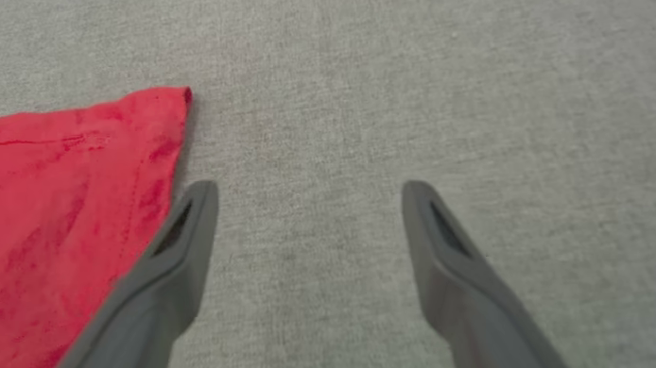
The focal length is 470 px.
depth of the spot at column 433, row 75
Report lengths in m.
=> Depth: 0.170 metres.
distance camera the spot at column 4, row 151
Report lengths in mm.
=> Approximately 185 millimetres.
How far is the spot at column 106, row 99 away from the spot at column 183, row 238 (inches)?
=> Roughly 5.2 inches.
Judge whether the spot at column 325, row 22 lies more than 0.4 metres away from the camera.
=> Nope
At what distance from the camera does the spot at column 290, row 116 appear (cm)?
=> I'd say 17.1 centimetres.
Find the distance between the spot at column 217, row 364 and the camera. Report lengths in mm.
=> Maybe 134 millimetres.
